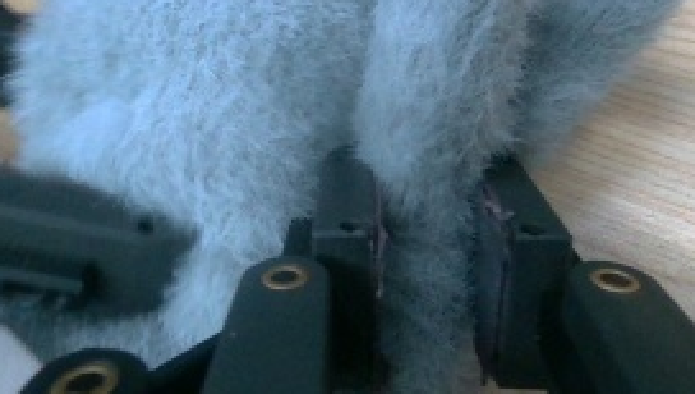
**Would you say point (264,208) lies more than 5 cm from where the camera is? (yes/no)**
yes

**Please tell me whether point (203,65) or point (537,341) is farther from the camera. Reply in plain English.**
It's point (203,65).

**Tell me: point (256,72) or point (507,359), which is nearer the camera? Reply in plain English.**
Going with point (507,359).

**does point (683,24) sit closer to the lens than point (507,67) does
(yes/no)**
no

